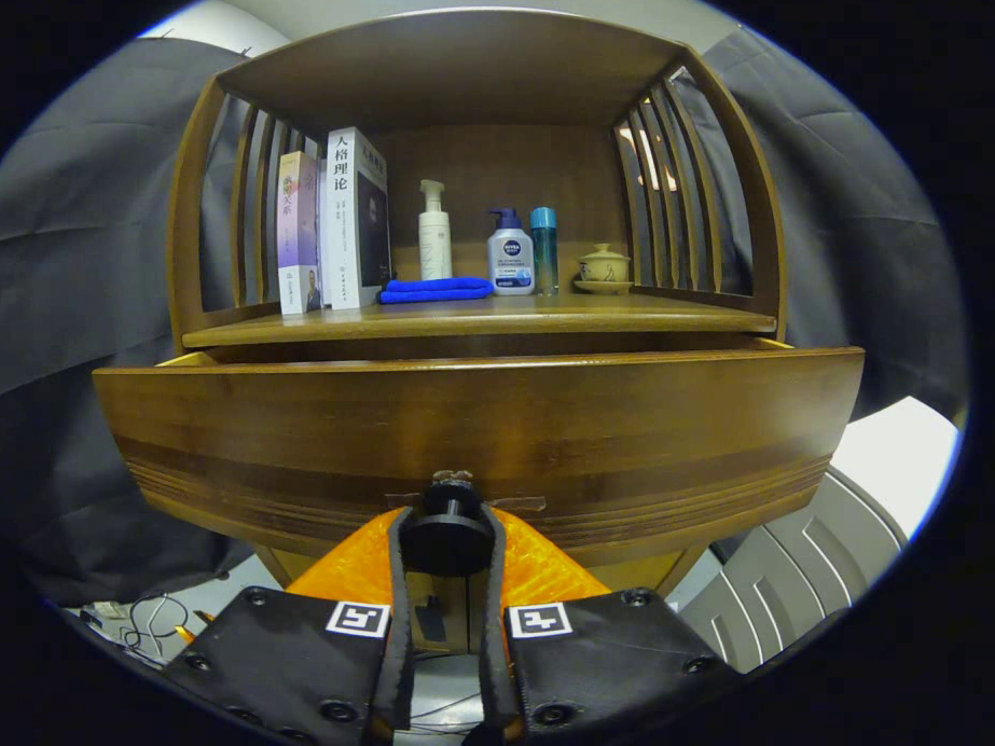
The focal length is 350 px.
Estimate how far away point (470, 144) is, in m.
0.483
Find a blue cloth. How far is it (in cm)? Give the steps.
Pixel: (450, 289)
Edges: (381, 292), (490, 287)
Span in pixels = sqrt((490 - 381)^2 + (292 - 287)^2) = 109 px
Actual span: about 13.0 cm
Distance from the camera = focal length * actual span / span in pixels = 350 * 13.0 / 109 = 41.7 cm
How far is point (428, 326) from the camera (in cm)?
23.8
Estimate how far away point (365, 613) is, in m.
0.063
